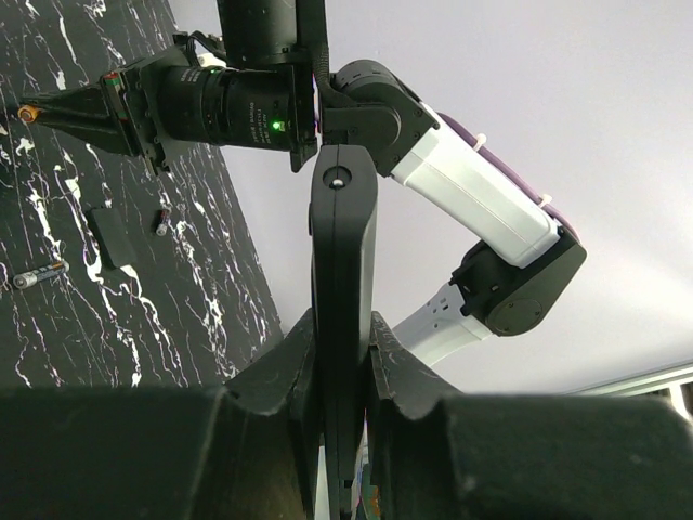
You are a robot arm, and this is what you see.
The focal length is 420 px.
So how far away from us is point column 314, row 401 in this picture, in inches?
3.6 inches.

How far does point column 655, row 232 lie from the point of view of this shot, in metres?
0.798 metres.

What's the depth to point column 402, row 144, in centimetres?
31.8 centimetres.

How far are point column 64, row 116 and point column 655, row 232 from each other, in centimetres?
93.7 centimetres.

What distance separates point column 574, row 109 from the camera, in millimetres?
781 millimetres.

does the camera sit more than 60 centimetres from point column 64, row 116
No.

